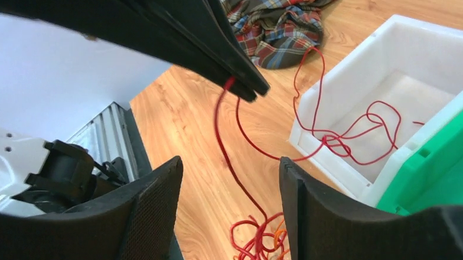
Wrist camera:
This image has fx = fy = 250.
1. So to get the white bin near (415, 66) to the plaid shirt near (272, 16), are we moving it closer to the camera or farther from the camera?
farther
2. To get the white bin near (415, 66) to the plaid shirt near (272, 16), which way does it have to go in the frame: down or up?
up
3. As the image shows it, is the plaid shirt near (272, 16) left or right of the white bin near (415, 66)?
left
